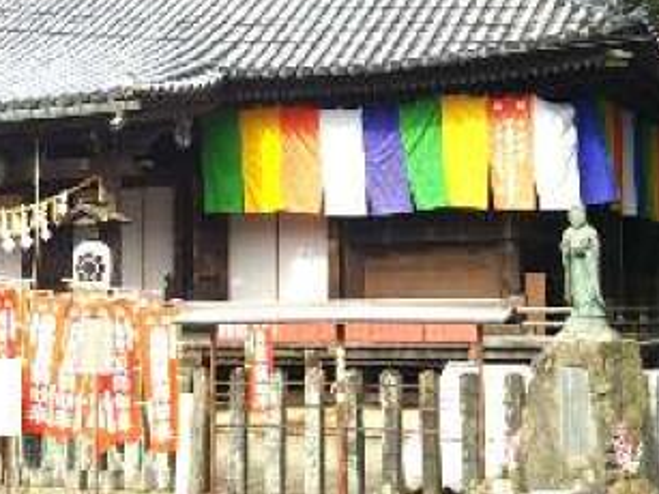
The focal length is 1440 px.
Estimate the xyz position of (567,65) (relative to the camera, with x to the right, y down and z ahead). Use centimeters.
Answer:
(292, -224, 1806)

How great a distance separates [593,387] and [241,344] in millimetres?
8183

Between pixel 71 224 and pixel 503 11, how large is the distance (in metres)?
7.11

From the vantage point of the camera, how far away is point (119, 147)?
20269 mm

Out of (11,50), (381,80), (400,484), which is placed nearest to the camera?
(400,484)

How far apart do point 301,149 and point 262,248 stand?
1.99m

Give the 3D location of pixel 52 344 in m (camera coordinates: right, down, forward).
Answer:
(-2.81, 1.00, 14.56)

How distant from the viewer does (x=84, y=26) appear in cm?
2303

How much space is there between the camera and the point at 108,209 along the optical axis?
20.1 m

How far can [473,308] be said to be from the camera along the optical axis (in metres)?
18.1

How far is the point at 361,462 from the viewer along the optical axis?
13383 mm

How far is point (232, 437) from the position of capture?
13.7 m

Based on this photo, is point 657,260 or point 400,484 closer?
point 400,484

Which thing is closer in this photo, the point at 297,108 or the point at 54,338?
the point at 54,338

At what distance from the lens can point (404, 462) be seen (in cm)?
1351

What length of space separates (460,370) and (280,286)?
813cm

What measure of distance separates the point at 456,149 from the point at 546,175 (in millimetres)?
1211

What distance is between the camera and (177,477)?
13.7 m

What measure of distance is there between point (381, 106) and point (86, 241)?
487 centimetres

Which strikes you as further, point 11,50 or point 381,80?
point 11,50

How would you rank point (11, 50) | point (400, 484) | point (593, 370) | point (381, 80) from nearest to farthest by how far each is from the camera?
point (593, 370) < point (400, 484) < point (381, 80) < point (11, 50)

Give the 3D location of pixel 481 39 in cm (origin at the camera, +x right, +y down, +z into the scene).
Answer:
(196, -268, 1881)

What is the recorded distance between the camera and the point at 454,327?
17.7 m
